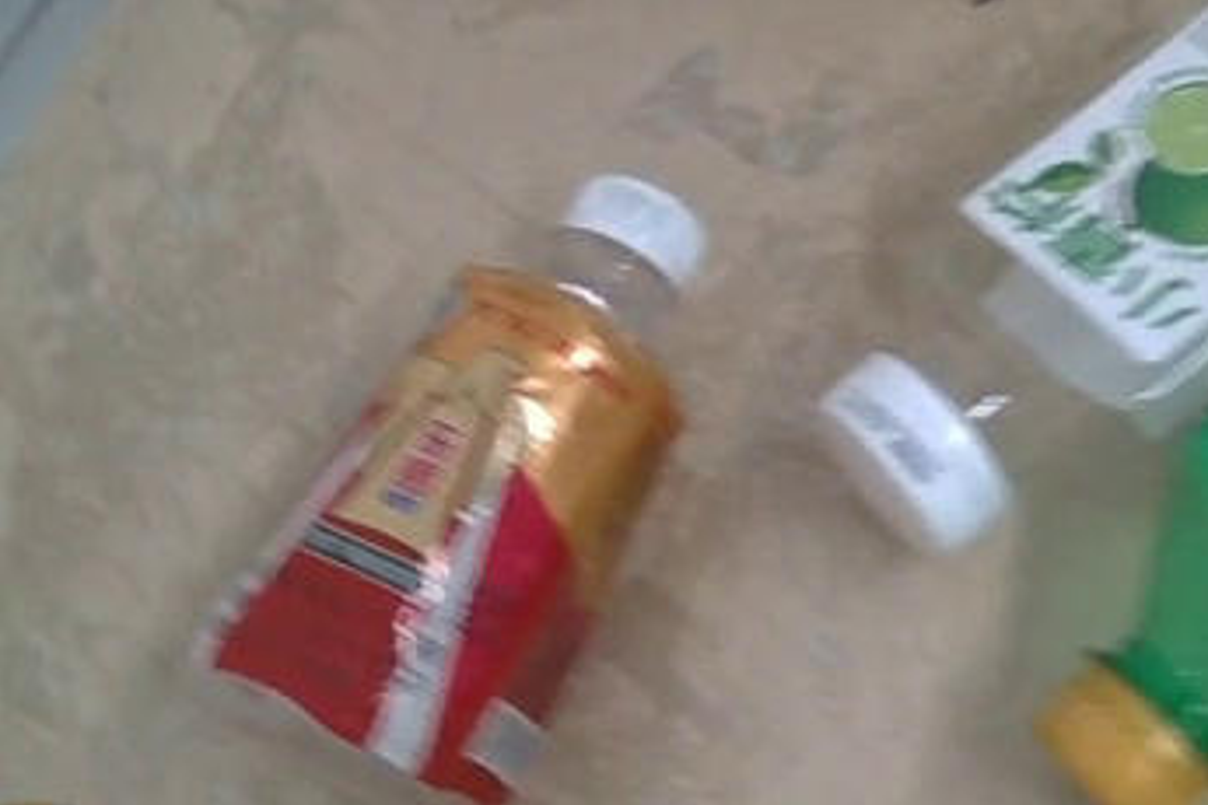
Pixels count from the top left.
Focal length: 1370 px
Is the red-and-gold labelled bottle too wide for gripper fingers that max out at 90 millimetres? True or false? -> false
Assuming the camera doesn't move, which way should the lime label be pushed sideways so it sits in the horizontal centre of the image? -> left
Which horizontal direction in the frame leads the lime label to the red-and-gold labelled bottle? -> left
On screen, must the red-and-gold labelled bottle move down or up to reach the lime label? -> up
